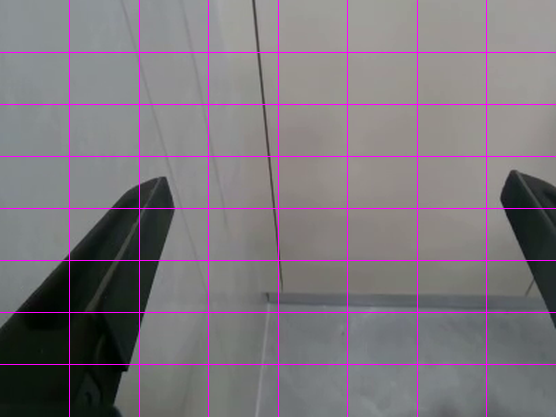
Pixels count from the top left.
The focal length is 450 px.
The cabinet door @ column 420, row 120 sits 47.7 centimetres from the camera.
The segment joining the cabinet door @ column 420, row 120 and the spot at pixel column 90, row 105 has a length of 37.0 centimetres.
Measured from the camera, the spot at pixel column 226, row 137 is 42.7 centimetres away.
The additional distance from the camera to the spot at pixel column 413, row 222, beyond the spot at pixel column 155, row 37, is 33.5 centimetres.
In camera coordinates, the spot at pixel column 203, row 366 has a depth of 38.5 centimetres.
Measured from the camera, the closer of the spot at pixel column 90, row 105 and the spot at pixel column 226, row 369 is the spot at pixel column 90, row 105.
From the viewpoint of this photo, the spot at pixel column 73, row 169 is 18.6 centimetres away.
